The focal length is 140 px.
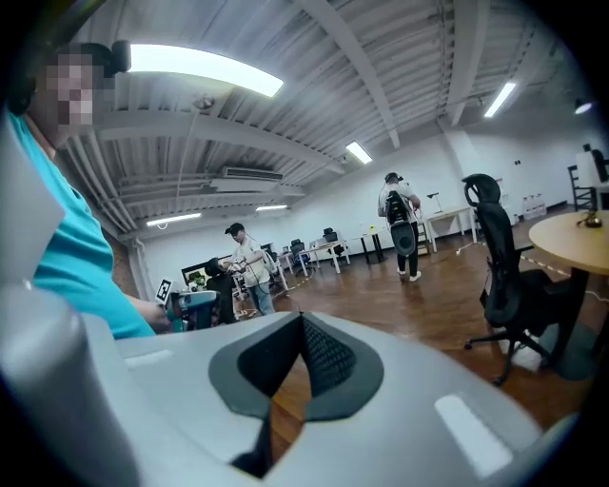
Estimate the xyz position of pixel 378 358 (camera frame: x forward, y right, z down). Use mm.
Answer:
(52, 34, 55)

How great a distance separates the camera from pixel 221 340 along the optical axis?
0.198 feet

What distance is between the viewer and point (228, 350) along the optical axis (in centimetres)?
5.4

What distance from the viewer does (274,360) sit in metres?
0.07

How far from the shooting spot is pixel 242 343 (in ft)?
0.20

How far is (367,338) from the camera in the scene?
0.07m

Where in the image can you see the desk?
(578, 231)

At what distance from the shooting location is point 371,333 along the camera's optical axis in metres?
0.07

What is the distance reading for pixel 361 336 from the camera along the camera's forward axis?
7.1 cm

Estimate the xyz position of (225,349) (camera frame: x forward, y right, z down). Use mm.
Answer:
(54, -38, 52)

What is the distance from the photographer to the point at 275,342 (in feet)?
0.25
